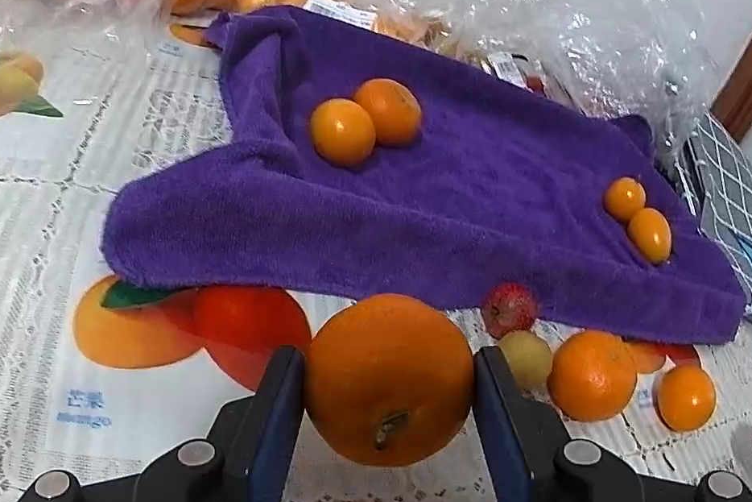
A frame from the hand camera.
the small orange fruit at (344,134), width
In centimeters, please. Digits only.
3.2
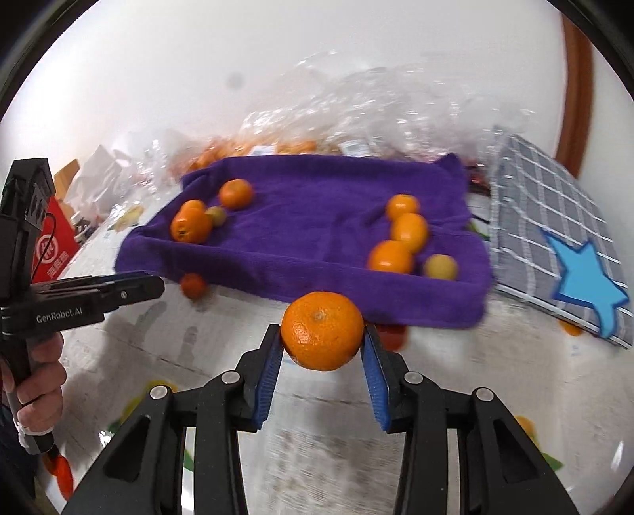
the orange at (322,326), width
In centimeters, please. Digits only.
3.8
